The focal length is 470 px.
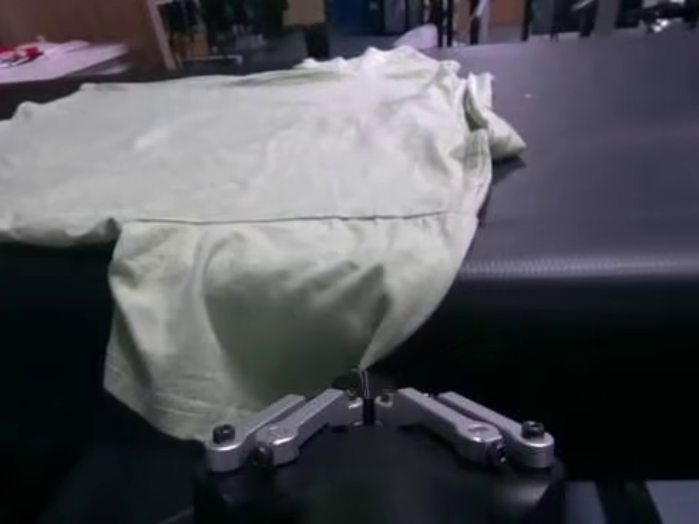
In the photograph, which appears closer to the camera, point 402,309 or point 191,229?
point 402,309

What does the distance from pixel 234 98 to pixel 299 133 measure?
17.6cm

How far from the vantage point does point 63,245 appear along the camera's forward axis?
0.255 meters

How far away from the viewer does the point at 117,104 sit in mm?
548

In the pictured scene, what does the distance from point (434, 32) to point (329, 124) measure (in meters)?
3.385

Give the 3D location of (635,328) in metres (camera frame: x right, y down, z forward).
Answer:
(0.127, 0.029, 0.209)

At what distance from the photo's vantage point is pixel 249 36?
236.71 inches

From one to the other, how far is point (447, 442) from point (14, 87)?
921mm

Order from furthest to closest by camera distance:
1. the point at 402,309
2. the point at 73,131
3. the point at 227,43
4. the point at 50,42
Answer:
the point at 227,43, the point at 50,42, the point at 73,131, the point at 402,309

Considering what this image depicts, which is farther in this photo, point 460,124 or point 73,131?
point 73,131

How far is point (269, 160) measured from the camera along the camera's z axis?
33.1 cm

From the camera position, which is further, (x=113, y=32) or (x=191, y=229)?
(x=113, y=32)

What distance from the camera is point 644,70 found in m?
0.479

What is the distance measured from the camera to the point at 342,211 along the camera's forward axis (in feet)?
0.832

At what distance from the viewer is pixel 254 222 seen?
0.249 metres

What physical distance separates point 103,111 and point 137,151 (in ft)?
0.640

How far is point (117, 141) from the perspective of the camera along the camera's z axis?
0.414 meters

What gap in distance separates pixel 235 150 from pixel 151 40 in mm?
1127

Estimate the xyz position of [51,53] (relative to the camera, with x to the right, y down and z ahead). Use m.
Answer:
(-0.735, -0.515, 1.140)

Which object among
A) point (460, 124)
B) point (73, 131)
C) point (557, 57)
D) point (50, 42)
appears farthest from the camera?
point (50, 42)

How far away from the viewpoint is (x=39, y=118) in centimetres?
52.7

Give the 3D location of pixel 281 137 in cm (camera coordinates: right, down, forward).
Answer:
(-5.4, -9.9, 37.2)

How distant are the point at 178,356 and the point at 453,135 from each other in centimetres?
23.1
